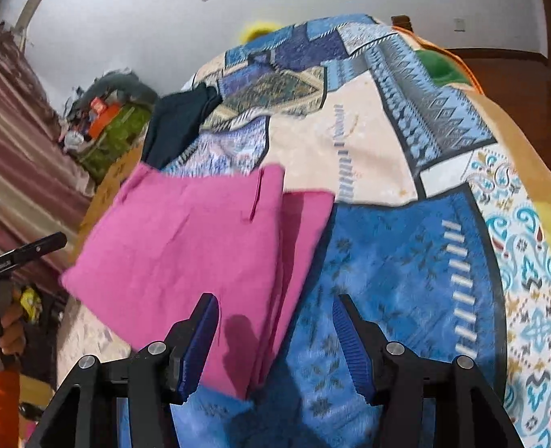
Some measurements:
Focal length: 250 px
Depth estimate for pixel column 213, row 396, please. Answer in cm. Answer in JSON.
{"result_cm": 12.0}

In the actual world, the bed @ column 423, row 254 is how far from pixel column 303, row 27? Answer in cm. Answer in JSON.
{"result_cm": 76.5}

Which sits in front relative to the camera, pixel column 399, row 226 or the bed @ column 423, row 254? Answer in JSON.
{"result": "bed @ column 423, row 254"}

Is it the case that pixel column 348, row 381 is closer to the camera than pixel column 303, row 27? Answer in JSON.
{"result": true}

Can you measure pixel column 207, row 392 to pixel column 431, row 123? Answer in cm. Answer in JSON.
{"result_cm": 28.1}

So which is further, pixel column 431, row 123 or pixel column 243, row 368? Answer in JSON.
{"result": "pixel column 431, row 123"}

